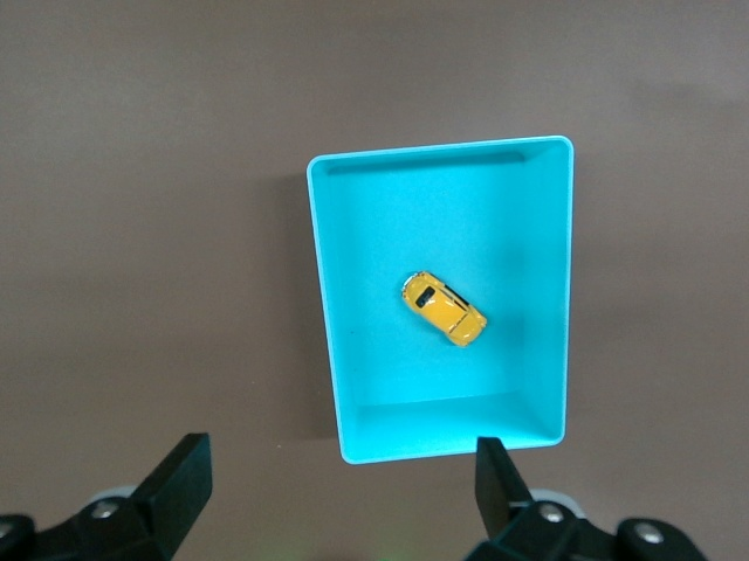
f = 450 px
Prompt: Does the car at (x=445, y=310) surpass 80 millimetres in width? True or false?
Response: false

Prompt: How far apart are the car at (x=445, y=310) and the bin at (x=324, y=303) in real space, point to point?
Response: about 14.8 centimetres

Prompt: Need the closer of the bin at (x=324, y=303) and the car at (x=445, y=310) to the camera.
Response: the bin

